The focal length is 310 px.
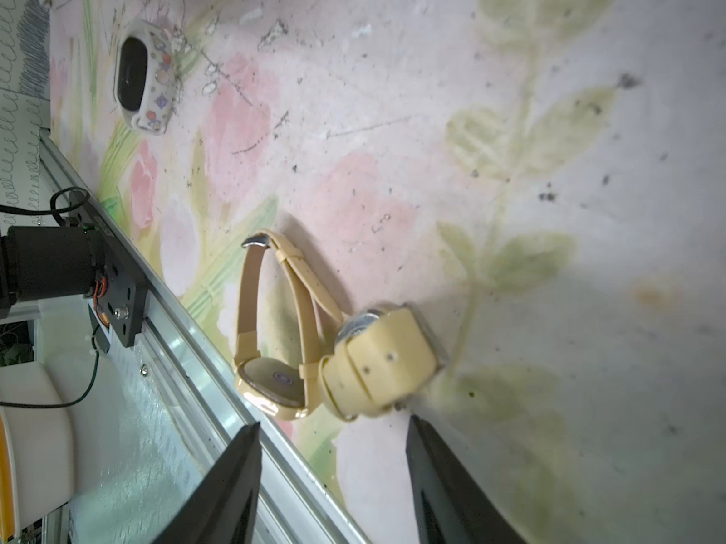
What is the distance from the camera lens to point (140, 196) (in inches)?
9.25

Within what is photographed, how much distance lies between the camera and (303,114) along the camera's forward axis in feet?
0.441

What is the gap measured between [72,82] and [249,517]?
1.506ft

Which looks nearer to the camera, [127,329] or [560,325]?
[560,325]

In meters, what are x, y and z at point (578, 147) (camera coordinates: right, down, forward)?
(0.056, -0.031, 0.087)

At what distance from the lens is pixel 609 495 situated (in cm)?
9.1

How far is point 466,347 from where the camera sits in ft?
0.352

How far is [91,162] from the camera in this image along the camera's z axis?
0.968ft

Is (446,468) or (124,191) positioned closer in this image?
(446,468)

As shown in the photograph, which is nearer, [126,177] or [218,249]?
[218,249]

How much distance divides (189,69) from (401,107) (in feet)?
0.511

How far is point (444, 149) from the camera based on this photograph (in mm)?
104

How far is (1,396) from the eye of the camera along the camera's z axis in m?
0.363

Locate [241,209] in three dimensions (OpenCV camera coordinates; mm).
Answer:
(-69, -33, 165)

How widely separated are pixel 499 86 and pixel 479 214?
3.5cm

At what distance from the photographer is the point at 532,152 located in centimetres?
9.2

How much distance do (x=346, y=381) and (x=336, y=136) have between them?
95 millimetres

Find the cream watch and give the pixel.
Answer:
(381, 372)
